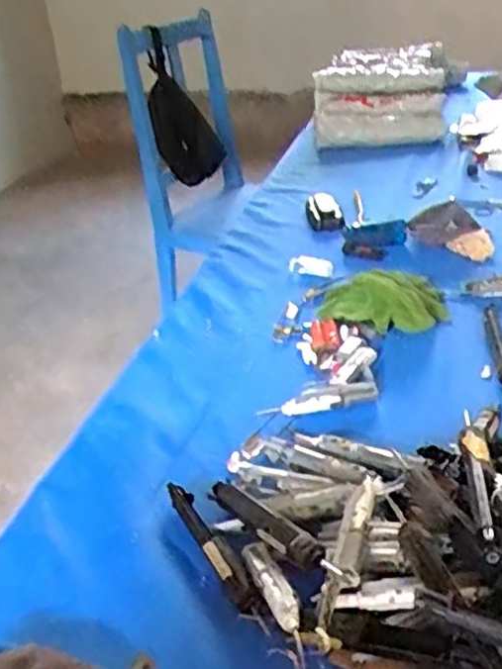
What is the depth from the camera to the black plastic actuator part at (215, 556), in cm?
53.2
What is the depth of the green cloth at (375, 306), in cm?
83.5
